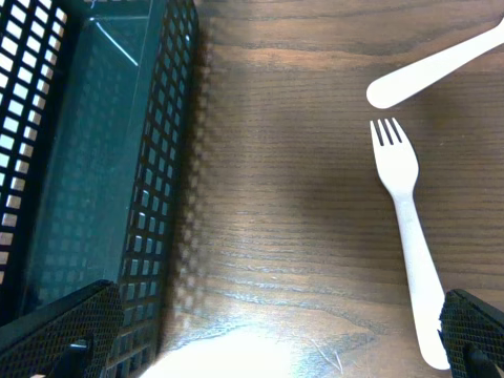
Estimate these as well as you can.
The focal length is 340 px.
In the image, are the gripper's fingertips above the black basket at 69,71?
No.
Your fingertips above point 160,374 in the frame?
Yes.
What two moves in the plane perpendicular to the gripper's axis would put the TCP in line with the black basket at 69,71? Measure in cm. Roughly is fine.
Left: 17 cm, up: 4 cm.
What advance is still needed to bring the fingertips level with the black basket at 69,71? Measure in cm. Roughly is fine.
About 21 cm.
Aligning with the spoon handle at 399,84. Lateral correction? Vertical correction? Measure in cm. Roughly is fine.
Right: 8 cm, up: 4 cm.
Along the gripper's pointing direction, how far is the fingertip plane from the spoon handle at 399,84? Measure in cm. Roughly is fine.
About 18 cm.
